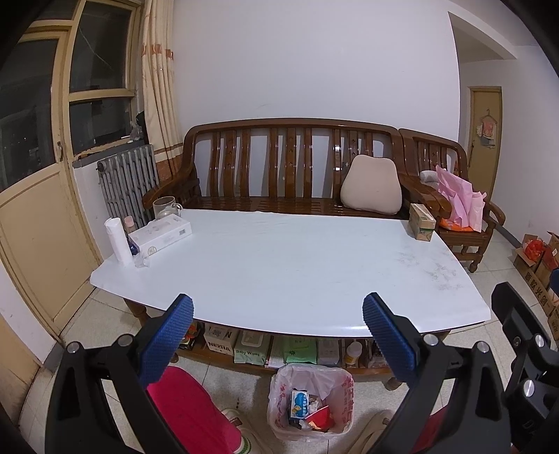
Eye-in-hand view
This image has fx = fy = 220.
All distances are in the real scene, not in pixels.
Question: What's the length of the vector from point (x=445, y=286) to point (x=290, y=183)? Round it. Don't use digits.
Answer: Four feet

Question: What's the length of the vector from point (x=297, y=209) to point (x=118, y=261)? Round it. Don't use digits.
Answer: Four feet

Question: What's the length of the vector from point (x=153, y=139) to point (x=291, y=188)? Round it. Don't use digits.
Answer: Four feet

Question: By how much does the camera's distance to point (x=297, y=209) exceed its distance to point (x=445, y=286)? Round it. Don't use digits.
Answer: Three feet

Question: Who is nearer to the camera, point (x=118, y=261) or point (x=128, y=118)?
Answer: Point (x=118, y=261)

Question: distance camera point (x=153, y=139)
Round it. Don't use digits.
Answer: Four feet

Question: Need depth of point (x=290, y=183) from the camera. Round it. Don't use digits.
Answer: Five feet

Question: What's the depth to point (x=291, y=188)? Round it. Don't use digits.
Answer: Five feet

